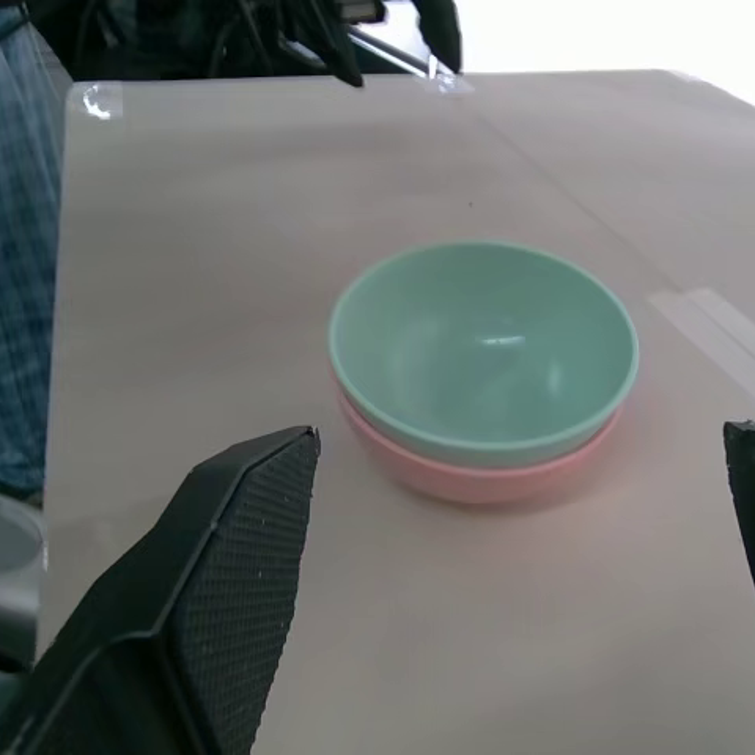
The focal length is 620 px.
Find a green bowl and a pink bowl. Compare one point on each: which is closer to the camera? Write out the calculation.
Green bowl: at (483, 353), depth ≈ 33.7 cm
Pink bowl: at (434, 478), depth ≈ 25.6 cm
Comparison: 25.6 < 33.7
Answer: pink bowl
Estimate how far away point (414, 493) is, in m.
0.285
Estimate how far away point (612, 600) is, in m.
0.255
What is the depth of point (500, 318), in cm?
33.6
